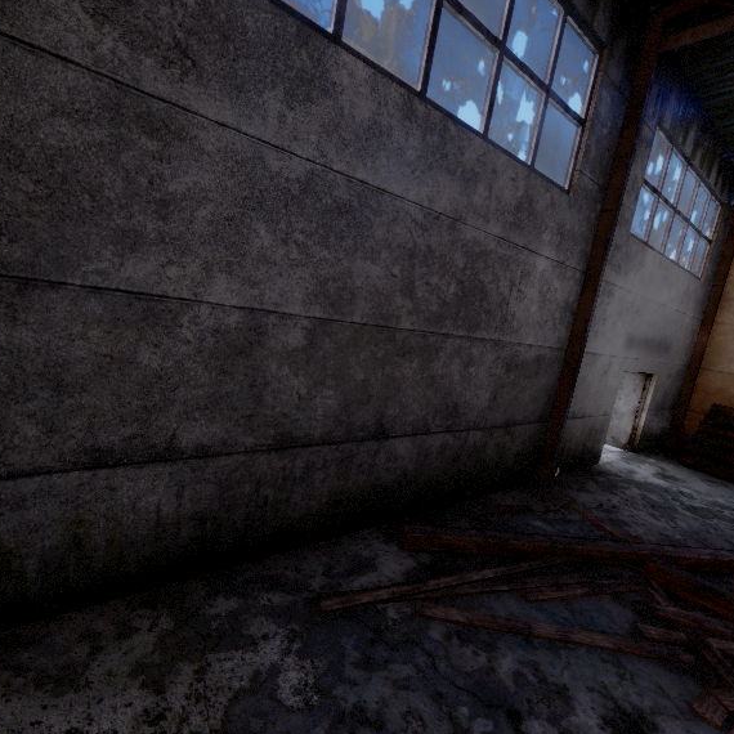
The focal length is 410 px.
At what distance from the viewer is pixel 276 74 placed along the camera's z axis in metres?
3.21

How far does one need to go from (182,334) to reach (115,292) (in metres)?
0.54

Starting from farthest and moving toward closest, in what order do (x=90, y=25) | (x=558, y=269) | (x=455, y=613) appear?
(x=558, y=269) → (x=455, y=613) → (x=90, y=25)

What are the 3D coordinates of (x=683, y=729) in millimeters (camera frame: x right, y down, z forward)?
(2356, 2712, 3190)

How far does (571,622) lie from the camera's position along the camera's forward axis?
4.13 meters

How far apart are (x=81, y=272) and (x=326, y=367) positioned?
2.20 m

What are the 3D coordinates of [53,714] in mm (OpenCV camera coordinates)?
(-1891, 2087, 2412)

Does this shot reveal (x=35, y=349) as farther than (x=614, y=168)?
No

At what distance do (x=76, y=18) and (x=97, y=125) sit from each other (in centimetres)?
57

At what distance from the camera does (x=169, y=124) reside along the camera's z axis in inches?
111

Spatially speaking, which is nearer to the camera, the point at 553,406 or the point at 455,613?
the point at 455,613

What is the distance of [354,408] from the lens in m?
4.53

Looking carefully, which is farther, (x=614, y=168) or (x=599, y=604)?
(x=614, y=168)

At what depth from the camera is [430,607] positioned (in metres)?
3.89

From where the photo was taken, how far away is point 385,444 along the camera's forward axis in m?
4.98

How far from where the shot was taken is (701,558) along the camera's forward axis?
5.53 metres

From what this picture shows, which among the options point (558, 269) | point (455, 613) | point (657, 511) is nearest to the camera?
point (455, 613)

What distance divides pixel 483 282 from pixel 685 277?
8324mm

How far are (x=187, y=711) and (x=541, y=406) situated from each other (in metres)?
6.47

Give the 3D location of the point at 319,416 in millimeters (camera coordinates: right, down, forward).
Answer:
(-497, 512, 4247)

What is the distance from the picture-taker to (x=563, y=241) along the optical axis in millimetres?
6522

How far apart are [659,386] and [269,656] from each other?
39.4ft

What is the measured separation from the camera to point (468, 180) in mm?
4860
